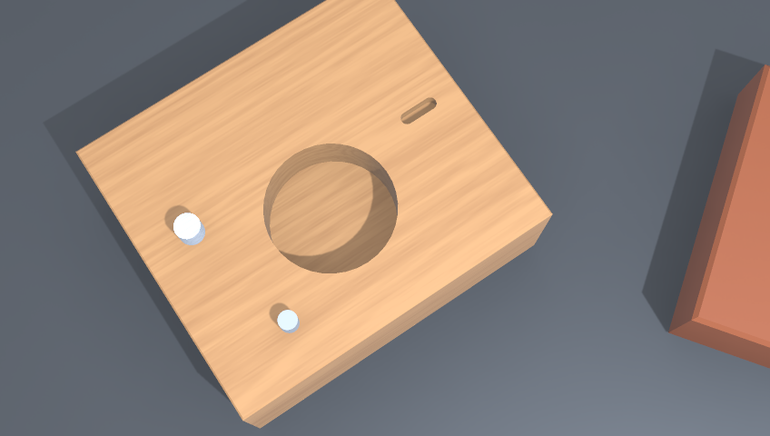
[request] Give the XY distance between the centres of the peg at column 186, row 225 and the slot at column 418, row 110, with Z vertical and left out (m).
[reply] 0.08m
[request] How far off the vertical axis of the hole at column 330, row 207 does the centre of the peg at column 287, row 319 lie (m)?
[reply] 0.04m
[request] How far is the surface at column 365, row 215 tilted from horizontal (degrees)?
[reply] 0°
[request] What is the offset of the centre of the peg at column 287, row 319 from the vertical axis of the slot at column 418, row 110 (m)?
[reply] 0.08m
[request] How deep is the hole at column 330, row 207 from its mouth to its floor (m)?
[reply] 0.02m
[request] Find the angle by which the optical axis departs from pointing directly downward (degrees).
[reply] 15°
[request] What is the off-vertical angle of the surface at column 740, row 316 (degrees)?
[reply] 90°
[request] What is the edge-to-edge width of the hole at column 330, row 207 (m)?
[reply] 0.04m
